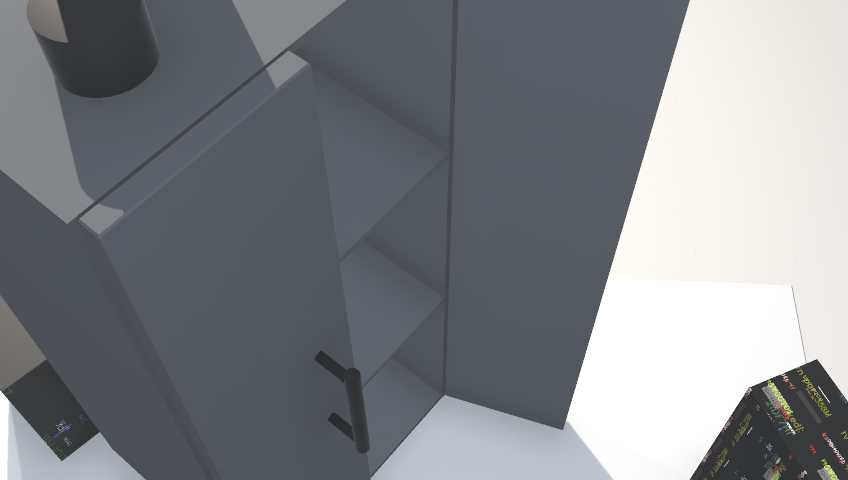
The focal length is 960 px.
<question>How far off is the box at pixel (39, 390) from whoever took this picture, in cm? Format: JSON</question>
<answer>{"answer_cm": 85.1}</answer>
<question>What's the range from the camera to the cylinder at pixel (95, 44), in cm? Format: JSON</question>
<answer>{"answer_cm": 40.0}</answer>
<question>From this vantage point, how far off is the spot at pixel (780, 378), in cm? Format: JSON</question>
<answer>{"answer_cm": 76.2}</answer>
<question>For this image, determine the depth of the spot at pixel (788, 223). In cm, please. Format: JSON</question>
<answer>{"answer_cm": 187.9}</answer>
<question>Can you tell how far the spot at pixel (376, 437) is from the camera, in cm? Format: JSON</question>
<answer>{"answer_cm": 95.5}</answer>
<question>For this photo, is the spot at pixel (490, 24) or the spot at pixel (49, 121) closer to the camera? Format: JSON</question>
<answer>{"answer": "spot at pixel (49, 121)"}</answer>
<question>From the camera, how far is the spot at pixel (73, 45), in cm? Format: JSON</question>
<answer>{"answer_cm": 39.8}</answer>
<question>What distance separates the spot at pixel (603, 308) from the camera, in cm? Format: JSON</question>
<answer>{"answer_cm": 104.2}</answer>
